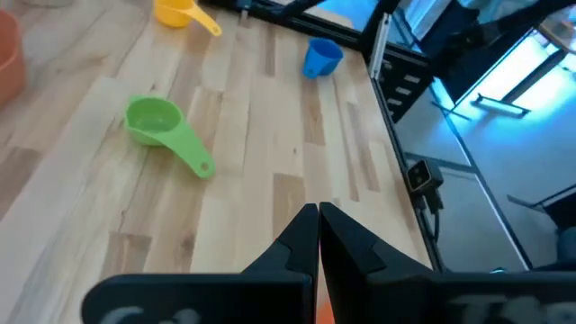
A grasp on the light blue cup at column 325, row 54 requires a jaw opening of about 6.7 cm.
The green cup at column 157, row 125 sits 39.1 cm from the camera.
